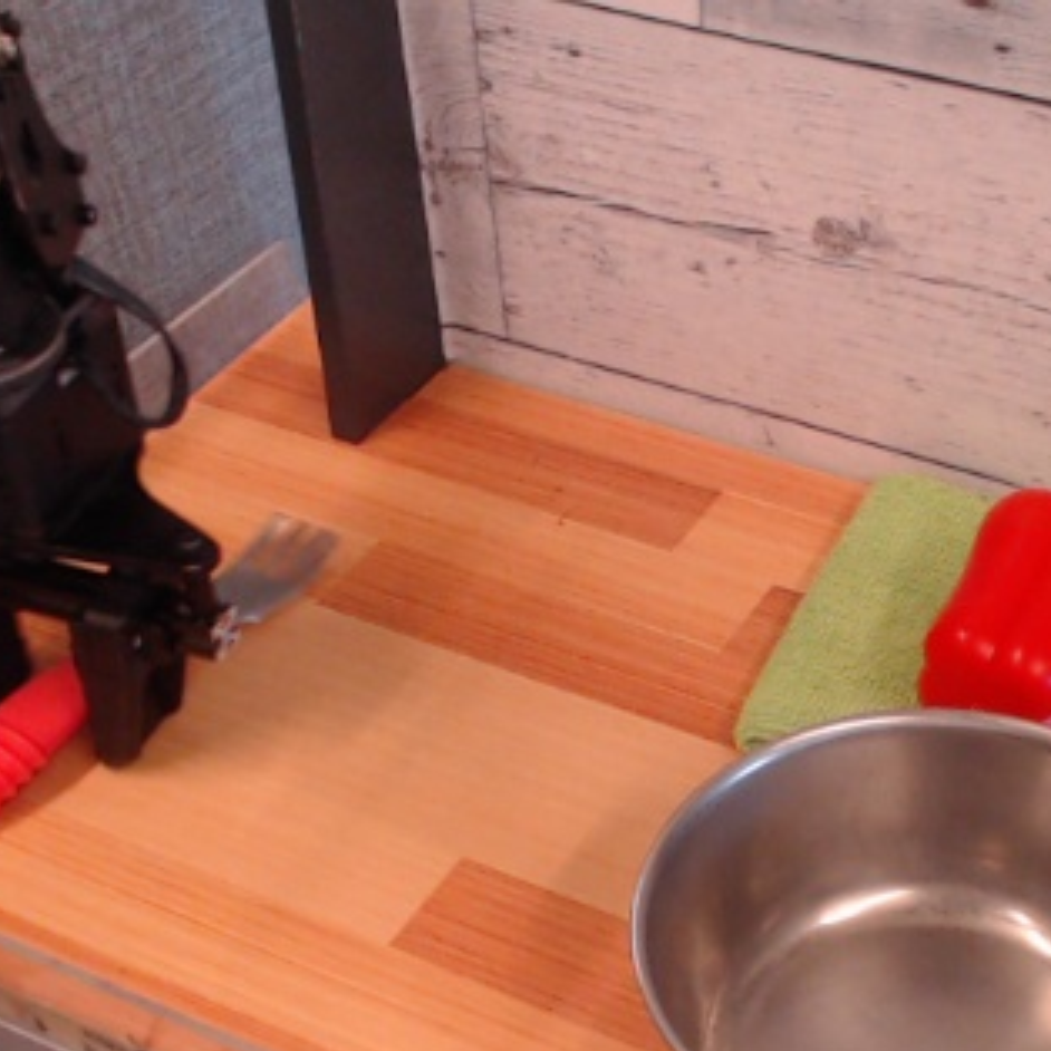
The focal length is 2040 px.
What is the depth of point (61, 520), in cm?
46.8
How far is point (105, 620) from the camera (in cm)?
46.9
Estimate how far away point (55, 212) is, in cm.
42.7
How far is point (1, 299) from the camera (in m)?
0.422
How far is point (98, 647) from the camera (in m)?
0.474
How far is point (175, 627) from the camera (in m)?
0.475
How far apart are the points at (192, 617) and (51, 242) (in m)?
0.090
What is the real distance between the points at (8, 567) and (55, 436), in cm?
4.4
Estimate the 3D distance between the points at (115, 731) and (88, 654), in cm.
2.5
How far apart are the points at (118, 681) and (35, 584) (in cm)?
3.1
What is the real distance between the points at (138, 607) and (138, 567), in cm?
1.4
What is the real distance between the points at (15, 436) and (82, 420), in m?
0.025
